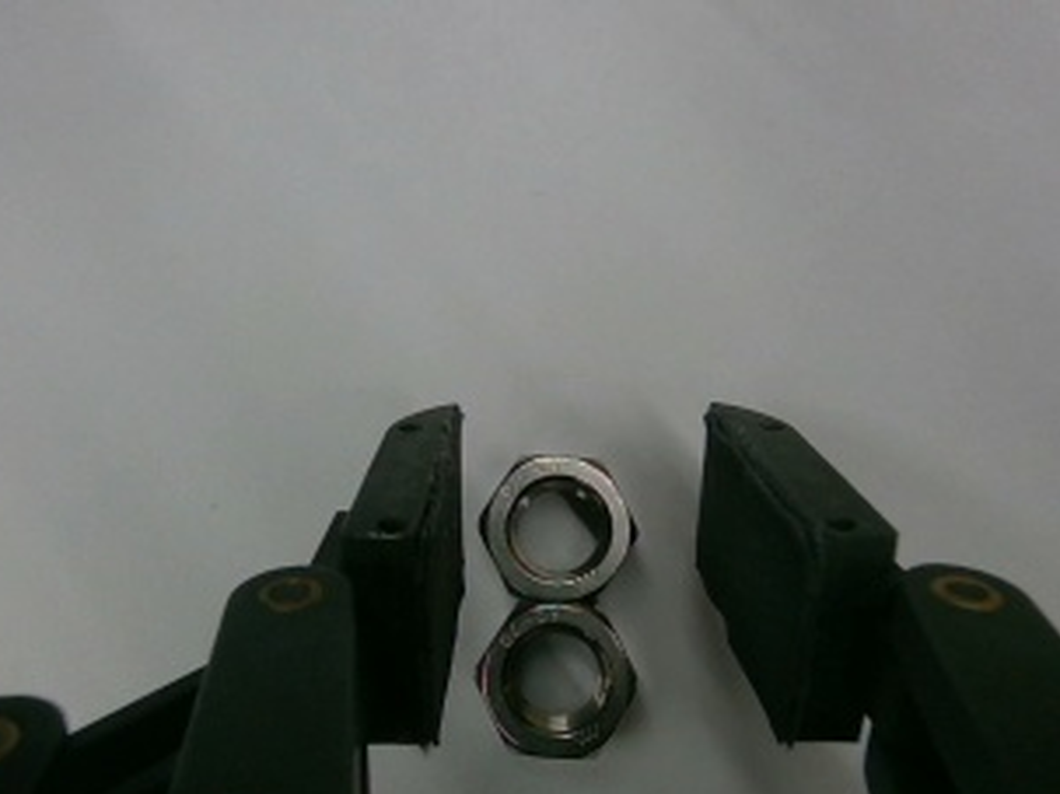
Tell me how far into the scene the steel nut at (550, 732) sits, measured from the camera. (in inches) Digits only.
4.2
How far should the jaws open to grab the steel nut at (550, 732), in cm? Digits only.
2.2
